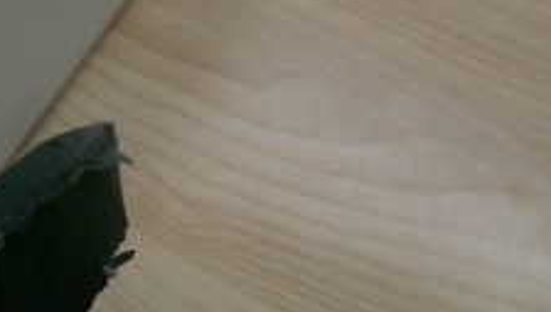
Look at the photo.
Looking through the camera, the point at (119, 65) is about 22.5 centimeters away.
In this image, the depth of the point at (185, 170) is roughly 21.3 centimeters.
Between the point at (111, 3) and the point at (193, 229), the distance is 9.8 centimeters.
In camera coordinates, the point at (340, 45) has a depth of 22.0 centimeters.
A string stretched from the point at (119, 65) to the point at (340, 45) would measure 9.3 centimeters.
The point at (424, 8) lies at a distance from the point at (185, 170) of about 12.0 centimeters.
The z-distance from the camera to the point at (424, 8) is 22.1 centimeters.
